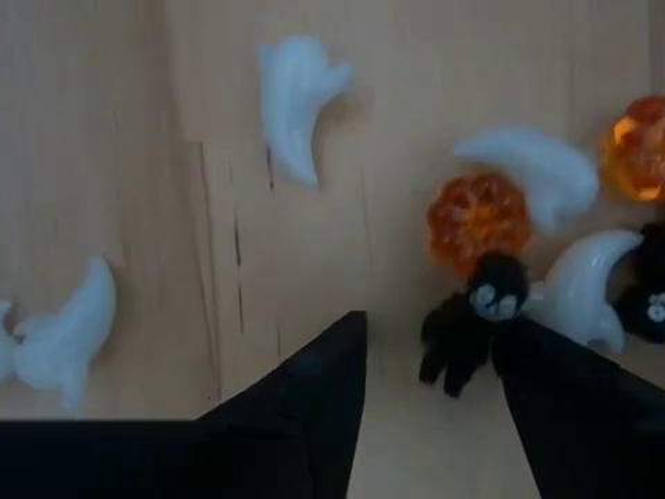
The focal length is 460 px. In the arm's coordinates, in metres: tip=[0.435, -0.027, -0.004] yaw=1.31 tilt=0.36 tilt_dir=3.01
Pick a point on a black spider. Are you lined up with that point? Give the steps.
Black spider: at (474, 319)
Where the gripper would land: (433, 327)
Error right in the picture ≈ 0.008 m
Error up in the picture ≈ 0.004 m
Picture right, in the arm's axes = (cos(yaw), sin(yaw)) = (cos(1.31), sin(1.31)) = (0.258, 0.966)
Picture up, in the arm's axes = (-sin(yaw), cos(yaw)) = (-0.966, 0.258)
Move = error right × picture right + error up × picture up = 0.008 × (0.258, 0.966) + 0.004 × (-0.966, 0.258) = (-0.002, 0.009) m
Goal = tip + move = (0.435, -0.027) + (-0.002, 0.009) = (0.433, -0.018) m
Distance to move = √((-0.002)² + 0.009²) = 0.009 m
Lined up (within 0.02 m)? 0.009 < 0.02, so yes
